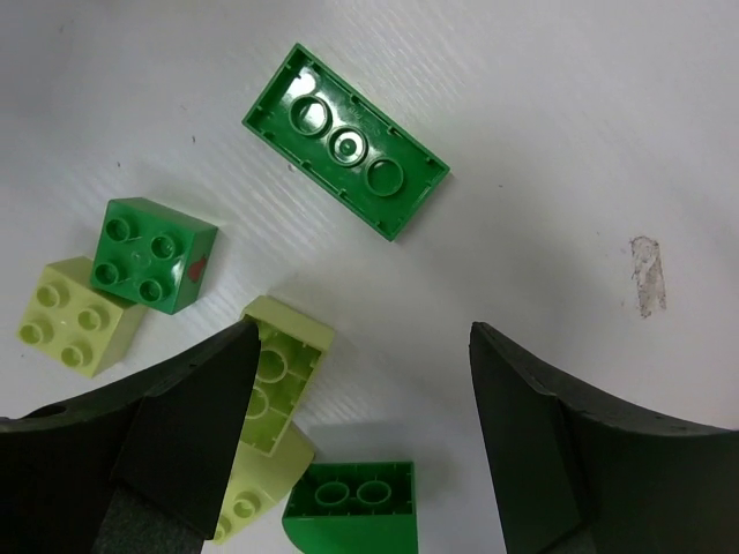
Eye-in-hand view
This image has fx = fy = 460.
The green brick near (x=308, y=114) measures 1.2 inches across.
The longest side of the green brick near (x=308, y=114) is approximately 2.5 inches.
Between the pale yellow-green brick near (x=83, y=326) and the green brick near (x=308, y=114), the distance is 4.2 inches.
